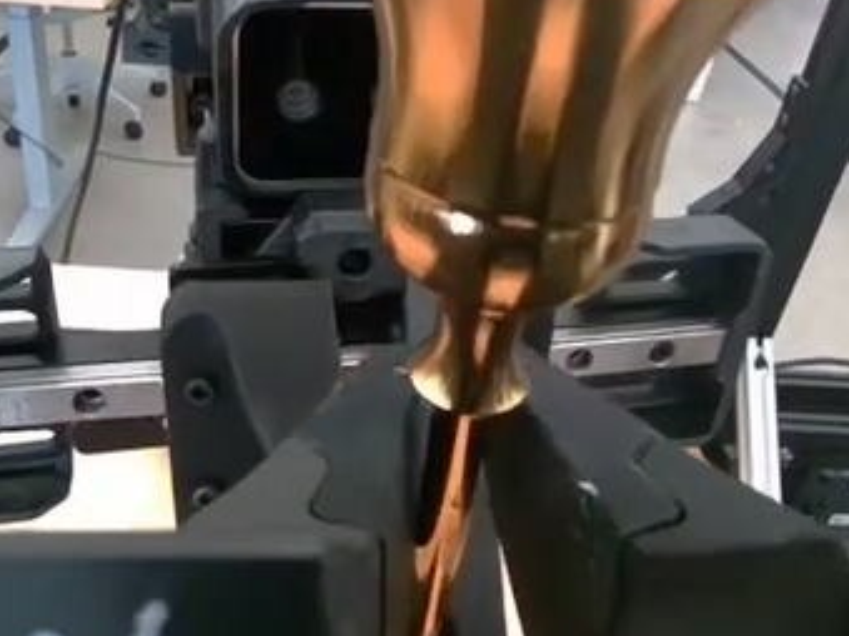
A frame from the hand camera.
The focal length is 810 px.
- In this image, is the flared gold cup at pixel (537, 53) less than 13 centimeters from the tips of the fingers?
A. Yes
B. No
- A
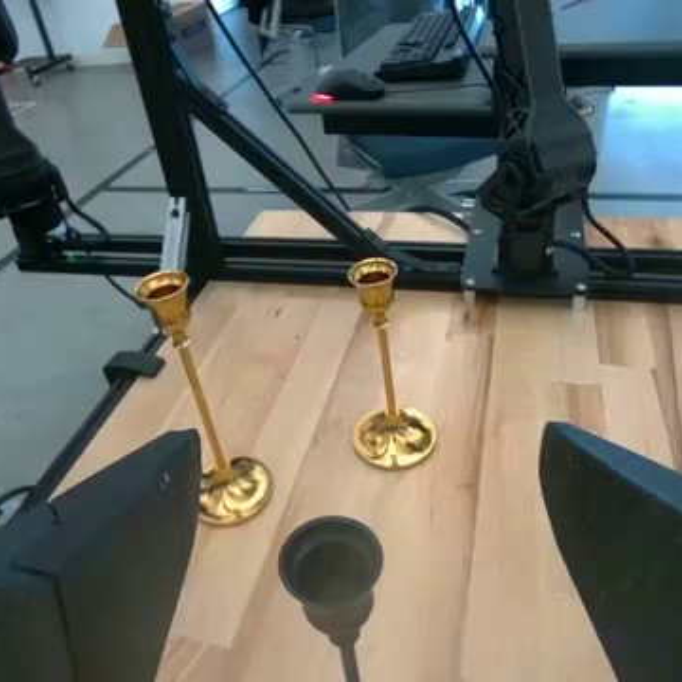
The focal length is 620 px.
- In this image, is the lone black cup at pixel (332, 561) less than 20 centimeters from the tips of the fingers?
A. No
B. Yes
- B
